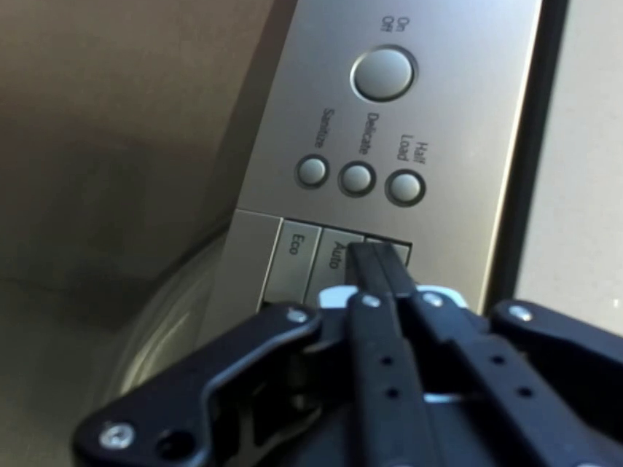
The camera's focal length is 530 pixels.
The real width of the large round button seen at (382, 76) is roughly 0.8 inches.
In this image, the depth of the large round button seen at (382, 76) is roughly 7.7 inches.
